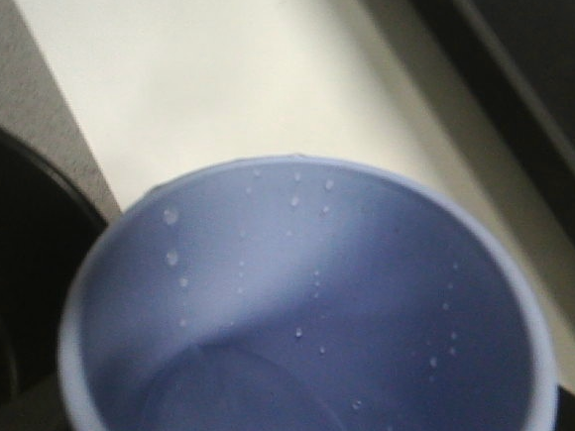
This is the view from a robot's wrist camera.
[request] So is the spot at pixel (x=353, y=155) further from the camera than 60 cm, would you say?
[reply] no
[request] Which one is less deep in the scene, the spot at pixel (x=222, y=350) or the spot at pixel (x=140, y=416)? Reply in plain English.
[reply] Of the spot at pixel (x=222, y=350) and the spot at pixel (x=140, y=416), the one in front from the camera's view is the spot at pixel (x=140, y=416).
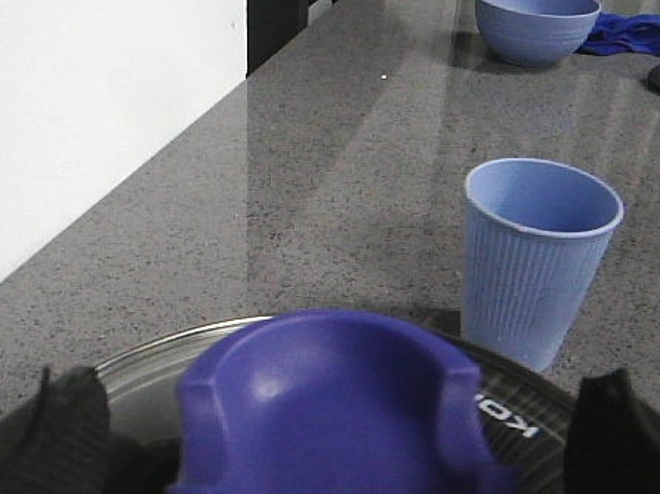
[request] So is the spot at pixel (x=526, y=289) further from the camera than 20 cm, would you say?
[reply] yes
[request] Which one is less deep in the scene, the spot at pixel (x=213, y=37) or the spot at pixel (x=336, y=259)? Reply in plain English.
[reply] Of the spot at pixel (x=213, y=37) and the spot at pixel (x=336, y=259), the one in front from the camera's view is the spot at pixel (x=336, y=259).
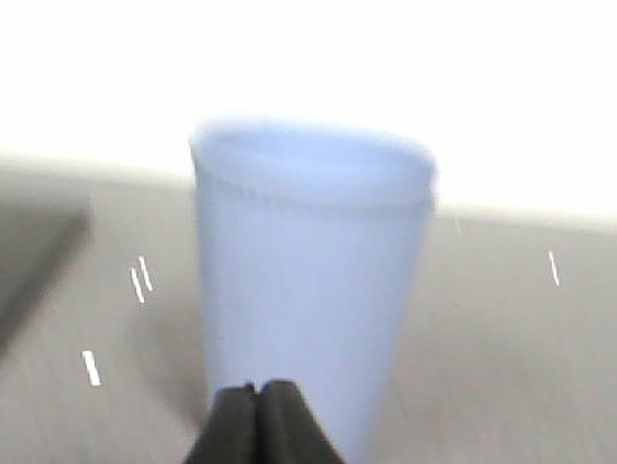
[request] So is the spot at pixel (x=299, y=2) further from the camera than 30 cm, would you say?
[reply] yes
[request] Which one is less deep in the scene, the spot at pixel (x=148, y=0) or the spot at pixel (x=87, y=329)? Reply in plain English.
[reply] Of the spot at pixel (x=148, y=0) and the spot at pixel (x=87, y=329), the one in front from the camera's view is the spot at pixel (x=87, y=329).
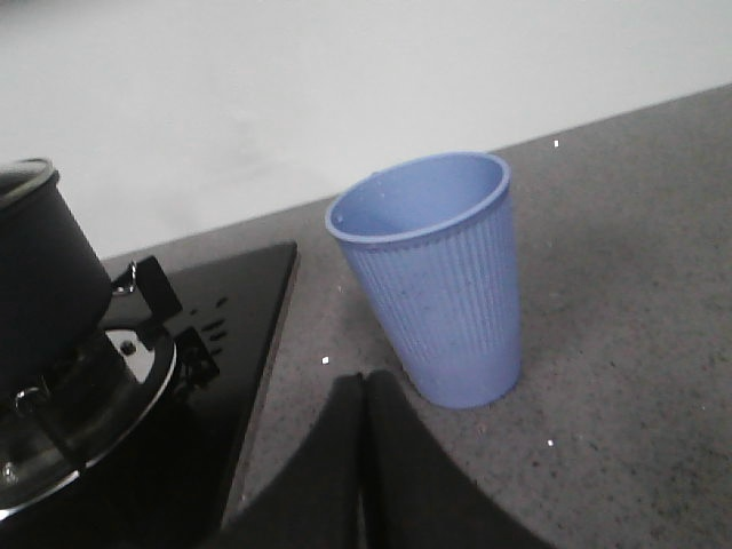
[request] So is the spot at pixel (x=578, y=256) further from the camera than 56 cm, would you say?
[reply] no
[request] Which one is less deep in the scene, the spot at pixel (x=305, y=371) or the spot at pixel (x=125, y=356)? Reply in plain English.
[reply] Of the spot at pixel (x=305, y=371) and the spot at pixel (x=125, y=356), the one in front from the camera's view is the spot at pixel (x=305, y=371).
